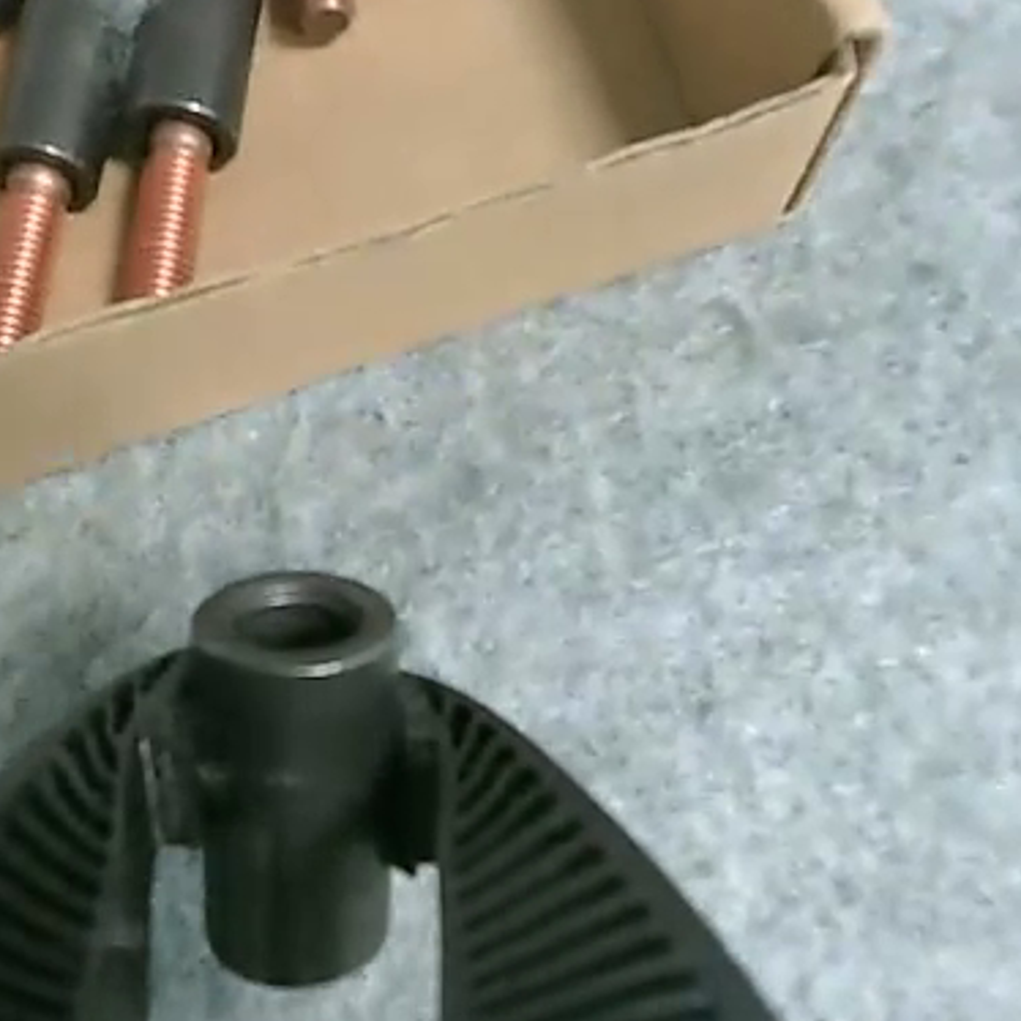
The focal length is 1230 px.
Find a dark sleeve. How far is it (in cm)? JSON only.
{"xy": [290, 831], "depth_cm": 11.3}
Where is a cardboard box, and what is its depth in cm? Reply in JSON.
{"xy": [279, 353], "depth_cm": 16.6}
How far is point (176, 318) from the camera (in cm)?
14.8
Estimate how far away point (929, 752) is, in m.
0.152
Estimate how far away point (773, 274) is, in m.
0.178
